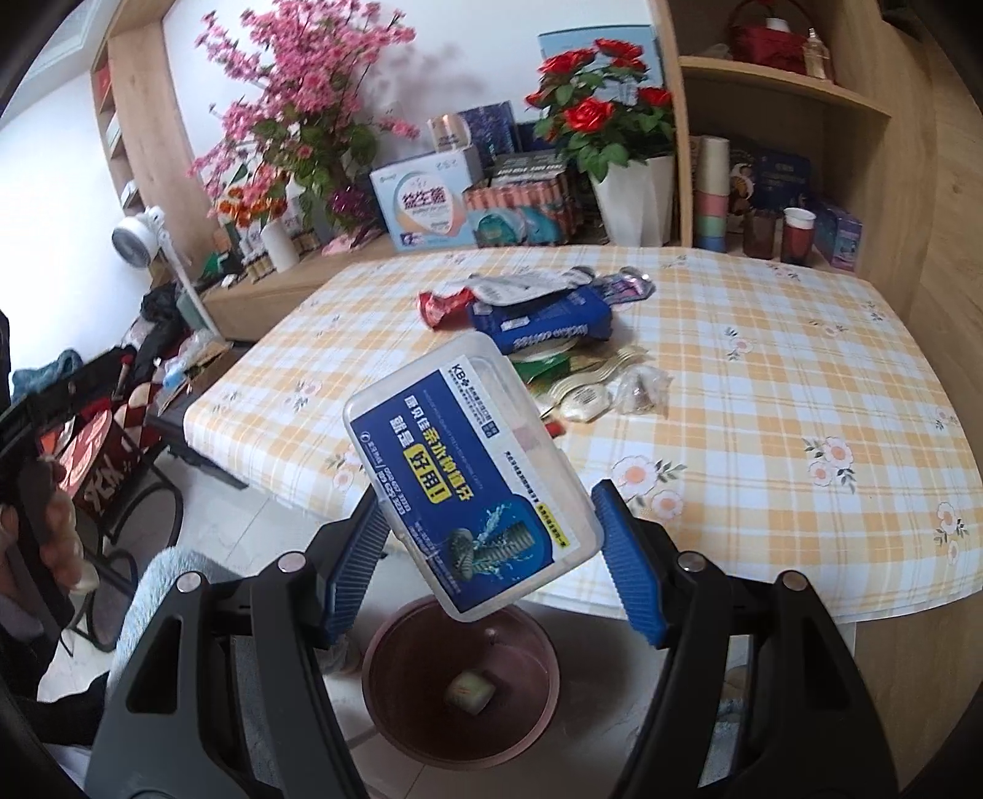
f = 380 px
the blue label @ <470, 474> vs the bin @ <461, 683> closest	The blue label
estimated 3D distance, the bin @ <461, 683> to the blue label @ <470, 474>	24.4 inches
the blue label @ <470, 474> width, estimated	1.5 inches
